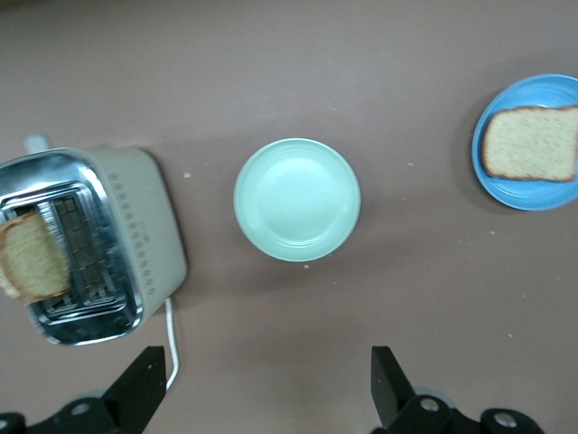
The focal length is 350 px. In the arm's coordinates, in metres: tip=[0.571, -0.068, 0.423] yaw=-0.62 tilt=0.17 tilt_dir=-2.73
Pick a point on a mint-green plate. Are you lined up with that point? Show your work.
Mint-green plate: pixel (298, 196)
Going straight down, the gripper lands at: (307, 198)
Gap right in the picture ≈ -0.015 m
Gap up in the picture ≈ 0.003 m
Picture right, in the arm's axes = (cos(yaw), sin(yaw)) = (cos(-0.62), sin(-0.62)) = (0.814, -0.581)
Picture up, in the arm's axes = (-sin(yaw), cos(yaw)) = (0.581, 0.814)
Move = gap right × picture right + gap up × picture up = -0.015 × (0.814, -0.581) + 0.003 × (0.581, 0.814) = (-0.010, 0.011) m
New position = tip + move = (0.571, -0.068) + (-0.010, 0.011) = (0.561, -0.057) m
Distance to move = √((-0.010)² + 0.011²) = 0.015 m
Lined up (within 0.02 m)? 0.015 < 0.02, so yes
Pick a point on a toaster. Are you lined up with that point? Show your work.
Toaster: pixel (101, 198)
Going straight down, the gripper lands at: (307, 198)
Gap right in the picture ≈ -0.240 m
Gap up in the picture ≈ 0.033 m
Picture right, in the arm's axes = (cos(yaw), sin(yaw)) = (cos(-0.62), sin(-0.62)) = (0.814, -0.581)
Picture up, in the arm's axes = (-sin(yaw), cos(yaw)) = (0.581, 0.814)
Move = gap right × picture right + gap up × picture up = -0.240 × (0.814, -0.581) + 0.033 × (0.581, 0.814) = (-0.176, 0.166) m
New position = tip + move = (0.571, -0.068) + (-0.176, 0.166) = (0.395, 0.098) m
Distance to move = √((-0.176)² + 0.166²) = 0.242 m
Lined up (within 0.02 m)? 0.242 ≥ 0.02, so no
